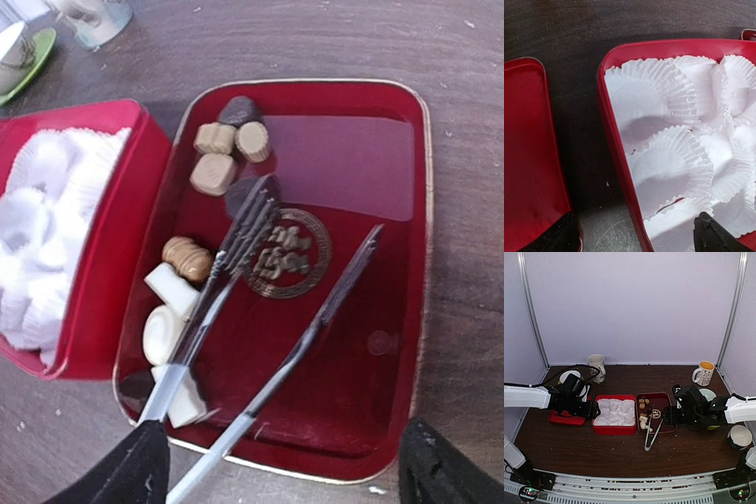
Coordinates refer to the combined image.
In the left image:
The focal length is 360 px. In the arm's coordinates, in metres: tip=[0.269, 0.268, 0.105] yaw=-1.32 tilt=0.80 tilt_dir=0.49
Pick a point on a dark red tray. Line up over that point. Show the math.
Dark red tray: at (387, 263)
Spot straight below the gripper: (323, 410)
Offset right in the image ≈ 0.040 m
Offset up in the image ≈ 0.079 m
Image right, in the arm's axes = (cos(yaw), sin(yaw)) = (cos(-1.32), sin(-1.32)) = (0.248, -0.969)
Image up, in the arm's axes = (-sin(yaw), cos(yaw)) = (0.969, 0.248)
Move = offset right × image right + offset up × image up = 0.040 × (0.248, -0.969) + 0.079 × (0.969, 0.248) = (0.086, -0.019) m
New position = tip + move = (0.269, 0.268) + (0.086, -0.019) = (0.355, 0.249) m
Length of the move = √(0.086² + (-0.019)²) = 0.088 m
Lined up before the move (within 0.02 m)? 0.088 ≥ 0.02, so no
